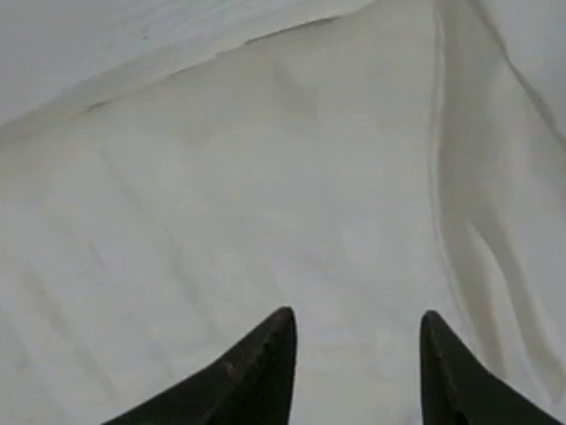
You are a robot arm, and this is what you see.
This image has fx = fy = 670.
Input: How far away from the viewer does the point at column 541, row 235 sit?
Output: approximately 263 mm
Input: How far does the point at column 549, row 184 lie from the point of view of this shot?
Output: approximately 255 mm
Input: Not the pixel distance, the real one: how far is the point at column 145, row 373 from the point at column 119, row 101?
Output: approximately 139 mm
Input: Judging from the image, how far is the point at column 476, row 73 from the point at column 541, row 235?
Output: approximately 71 mm
